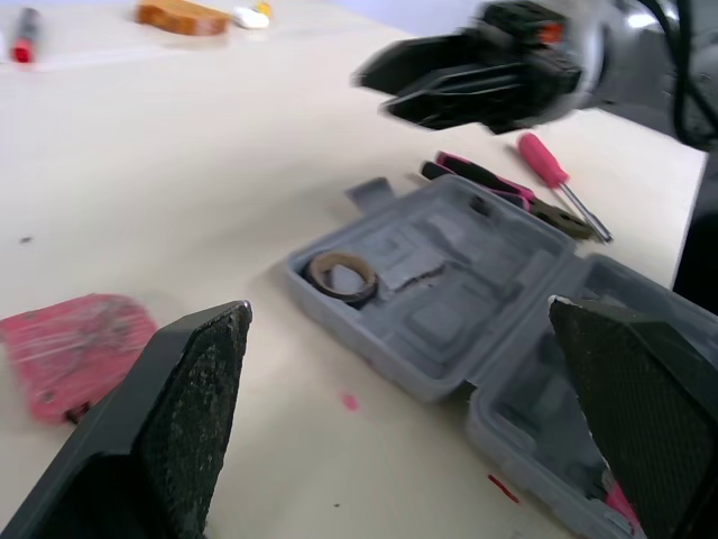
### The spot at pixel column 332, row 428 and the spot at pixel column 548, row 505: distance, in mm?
approx 99 millimeters

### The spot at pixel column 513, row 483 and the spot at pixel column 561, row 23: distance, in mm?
approx 220 millimeters

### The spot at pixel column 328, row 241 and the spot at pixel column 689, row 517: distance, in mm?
approx 240 millimeters

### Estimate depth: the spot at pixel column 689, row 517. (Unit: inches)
About 2.4 inches.

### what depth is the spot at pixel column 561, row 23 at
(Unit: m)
0.217 meters from the camera.

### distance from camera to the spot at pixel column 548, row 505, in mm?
The camera is 191 millimeters from the spot at pixel column 548, row 505.

